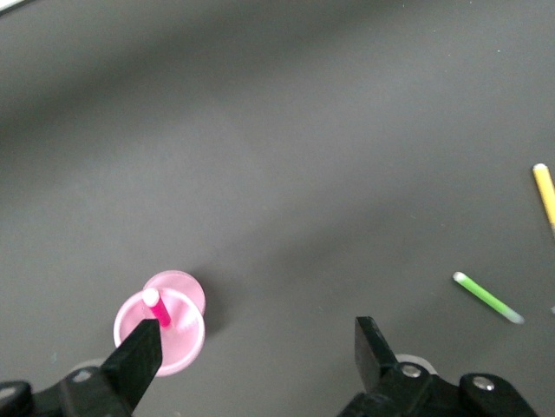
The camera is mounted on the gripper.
Q: Which side would I find the pink cup at pixel [183, 334] on relative to my fingers, left or right?
A: left
Q: How much more must the gripper move forward for its fingers to be level with the pink cup at pixel [183, 334] (mm)? No need to be exact. Leave out the unit.
A: 239
